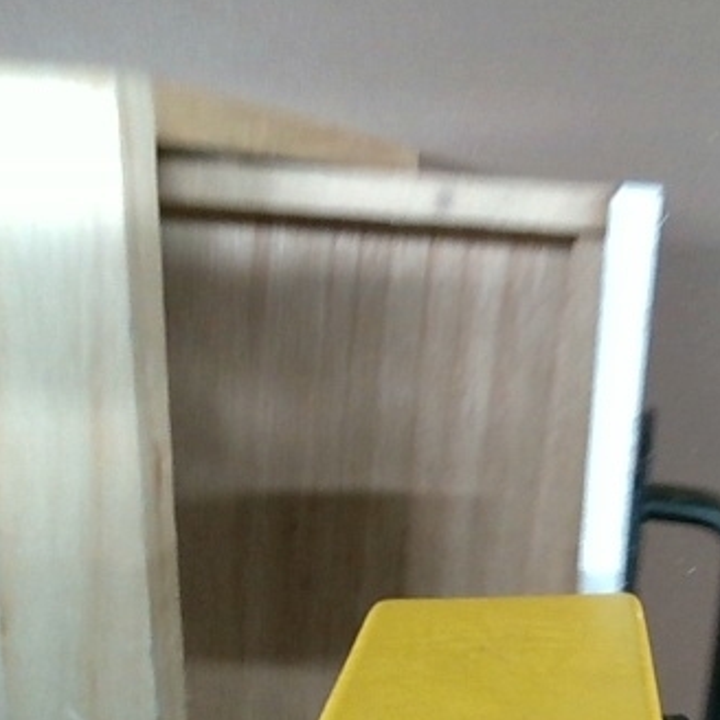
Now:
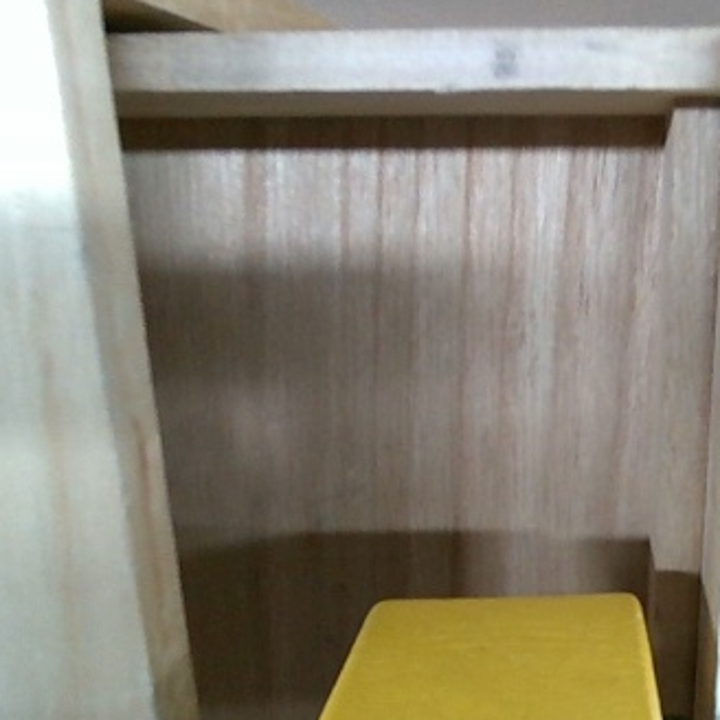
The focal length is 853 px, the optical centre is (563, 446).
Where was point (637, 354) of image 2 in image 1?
[550, 412]
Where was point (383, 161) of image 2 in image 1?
[362, 244]
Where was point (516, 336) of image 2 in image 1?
[456, 391]
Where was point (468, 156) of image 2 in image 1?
[430, 246]
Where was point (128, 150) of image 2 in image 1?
[161, 225]
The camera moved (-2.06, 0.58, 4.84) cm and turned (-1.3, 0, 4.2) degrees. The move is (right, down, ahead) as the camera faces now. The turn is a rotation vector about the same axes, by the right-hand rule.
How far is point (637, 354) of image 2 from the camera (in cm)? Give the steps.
In image 1: (550, 412)
Lens distortion: small
With the camera's turn undone = (550, 412) rotated by (1.3, 0, -4.2) degrees = (547, 394)
Disparity in x = 547 - 637 = -90 px
Pixels from centre = 547 - 563 = -16 px
Depth = (focal length × move right - pixels from centre × move ahead) / disparity = (853 × (-2.06) - (-16) × 4.84) / (-90) = (-1757.18 - (-77.44)) / (-90) = -1679.74 / (-90) = 18.7 cm
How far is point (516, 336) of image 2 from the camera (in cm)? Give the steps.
In image 1: (456, 391)
Lens distortion: small
With the camera's turn undone = (456, 391) rotated by (1.3, 0, -4.2) degrees = (451, 380)
Disparity in x = 451 - 516 = -65 px
Pixels from centre = 451 - 563 = -112 px
Depth = (focal length × move right - pixels from centre × move ahead) / disparity = (853 × (-2.06) - (-112) × 4.84) / (-65) = (-1757.18 - (-542.08)) / (-65) = -1215.1 / (-65) = 18.7 cm
